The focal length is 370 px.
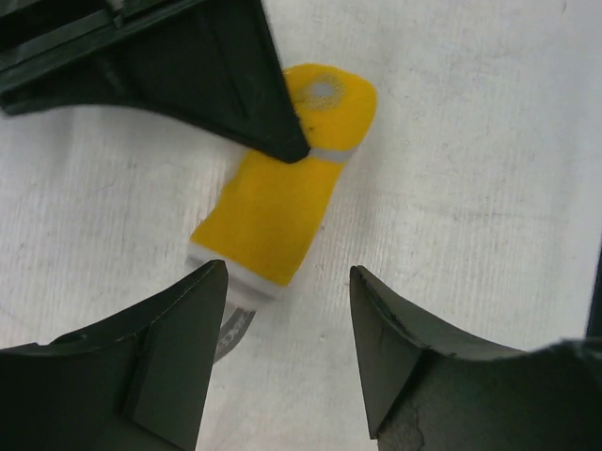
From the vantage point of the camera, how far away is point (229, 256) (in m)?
0.186

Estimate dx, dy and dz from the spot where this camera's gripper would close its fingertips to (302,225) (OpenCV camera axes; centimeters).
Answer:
(0.7, -1.9, 3.8)

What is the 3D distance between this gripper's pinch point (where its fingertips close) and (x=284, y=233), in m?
0.040

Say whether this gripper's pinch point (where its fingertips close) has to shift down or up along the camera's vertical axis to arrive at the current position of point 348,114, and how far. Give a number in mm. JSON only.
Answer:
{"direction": "up", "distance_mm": 74}

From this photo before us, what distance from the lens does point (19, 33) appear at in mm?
119

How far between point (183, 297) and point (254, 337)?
0.457 feet

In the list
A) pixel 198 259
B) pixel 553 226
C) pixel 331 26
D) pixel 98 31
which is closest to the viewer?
pixel 98 31

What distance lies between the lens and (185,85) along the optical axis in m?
0.148

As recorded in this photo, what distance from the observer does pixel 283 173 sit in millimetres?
183

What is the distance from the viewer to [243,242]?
18.6 cm

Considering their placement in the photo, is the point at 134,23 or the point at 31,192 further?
the point at 31,192

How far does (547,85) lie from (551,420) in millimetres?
274

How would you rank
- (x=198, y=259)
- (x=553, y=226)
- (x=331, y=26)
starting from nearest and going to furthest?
(x=198, y=259) < (x=331, y=26) < (x=553, y=226)

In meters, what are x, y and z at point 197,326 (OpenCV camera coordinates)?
(-0.031, 0.029, 0.111)

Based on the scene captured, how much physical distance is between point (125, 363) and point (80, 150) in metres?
0.194

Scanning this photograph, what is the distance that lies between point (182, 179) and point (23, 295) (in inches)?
4.64

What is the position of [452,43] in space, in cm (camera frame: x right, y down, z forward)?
(9.9, -11.9, 23.5)

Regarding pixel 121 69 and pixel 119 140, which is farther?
pixel 119 140

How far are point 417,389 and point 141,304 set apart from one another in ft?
0.235

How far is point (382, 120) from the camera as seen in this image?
0.234 m

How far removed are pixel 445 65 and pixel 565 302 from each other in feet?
0.591

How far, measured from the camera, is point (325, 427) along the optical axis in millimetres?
241

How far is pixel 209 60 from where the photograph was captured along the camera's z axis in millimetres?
148

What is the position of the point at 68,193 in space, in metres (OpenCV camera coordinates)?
(-0.138, -0.022, 0.219)

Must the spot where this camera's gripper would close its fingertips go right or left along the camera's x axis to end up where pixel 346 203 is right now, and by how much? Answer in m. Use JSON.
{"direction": "right", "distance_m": 0.035}

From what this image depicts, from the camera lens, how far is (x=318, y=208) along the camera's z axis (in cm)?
18.9
